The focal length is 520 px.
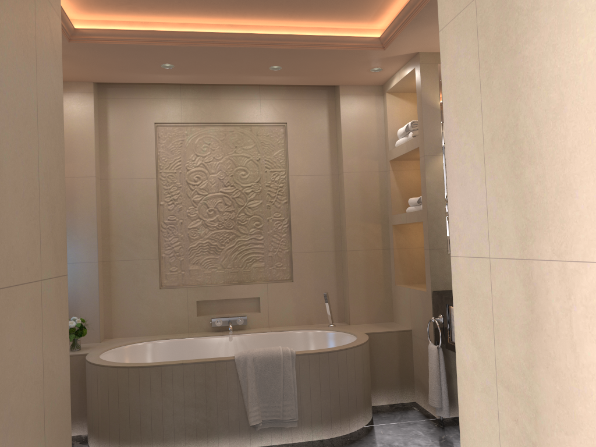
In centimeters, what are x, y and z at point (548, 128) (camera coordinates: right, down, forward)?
(49, -19, 101)

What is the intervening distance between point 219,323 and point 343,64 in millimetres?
2178

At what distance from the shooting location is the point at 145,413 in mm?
3012

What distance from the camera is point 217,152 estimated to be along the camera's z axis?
4.22 m

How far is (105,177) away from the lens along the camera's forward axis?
4034 mm

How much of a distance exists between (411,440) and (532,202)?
245cm

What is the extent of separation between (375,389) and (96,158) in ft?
8.90

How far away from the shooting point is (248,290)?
13.7 ft

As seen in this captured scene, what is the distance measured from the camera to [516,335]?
114cm

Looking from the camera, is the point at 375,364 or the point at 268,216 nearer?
the point at 375,364

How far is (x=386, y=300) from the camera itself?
4.23m

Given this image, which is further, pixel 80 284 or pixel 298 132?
pixel 298 132

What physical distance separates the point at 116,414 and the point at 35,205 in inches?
93.4

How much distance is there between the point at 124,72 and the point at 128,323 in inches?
74.5

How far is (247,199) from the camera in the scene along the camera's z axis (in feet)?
13.9

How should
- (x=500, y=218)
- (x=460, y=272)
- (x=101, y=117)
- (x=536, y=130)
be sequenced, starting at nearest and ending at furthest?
(x=536, y=130), (x=500, y=218), (x=460, y=272), (x=101, y=117)

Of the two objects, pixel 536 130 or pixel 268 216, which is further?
pixel 268 216

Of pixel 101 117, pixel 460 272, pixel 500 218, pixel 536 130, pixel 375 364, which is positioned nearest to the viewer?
pixel 536 130

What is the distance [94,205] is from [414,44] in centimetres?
256

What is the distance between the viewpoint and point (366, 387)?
3.45 meters

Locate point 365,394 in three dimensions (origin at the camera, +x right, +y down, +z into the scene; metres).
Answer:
(0.45, 1.14, 3.42)

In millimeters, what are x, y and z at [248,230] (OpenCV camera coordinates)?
(-409, 60, 4238)

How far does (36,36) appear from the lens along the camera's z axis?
3.57 ft
